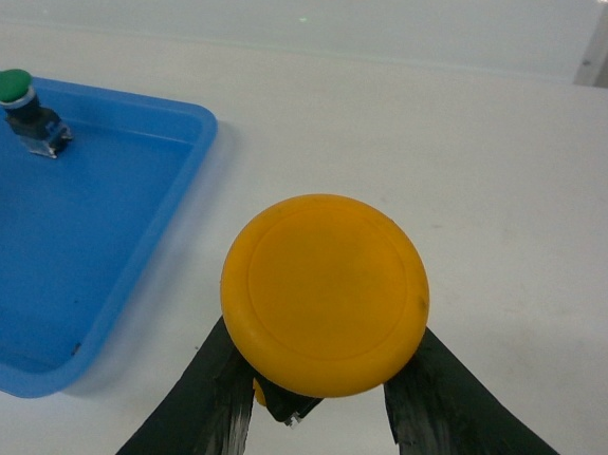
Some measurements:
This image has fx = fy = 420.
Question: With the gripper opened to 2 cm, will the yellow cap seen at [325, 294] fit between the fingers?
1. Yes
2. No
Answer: 2

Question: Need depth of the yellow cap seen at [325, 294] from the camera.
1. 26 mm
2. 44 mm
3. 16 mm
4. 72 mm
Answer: 4

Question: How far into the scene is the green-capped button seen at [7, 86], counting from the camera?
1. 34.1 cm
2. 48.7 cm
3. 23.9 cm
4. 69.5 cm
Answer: 1

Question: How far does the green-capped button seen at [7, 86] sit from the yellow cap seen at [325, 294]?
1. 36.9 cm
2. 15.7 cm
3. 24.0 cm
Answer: 1

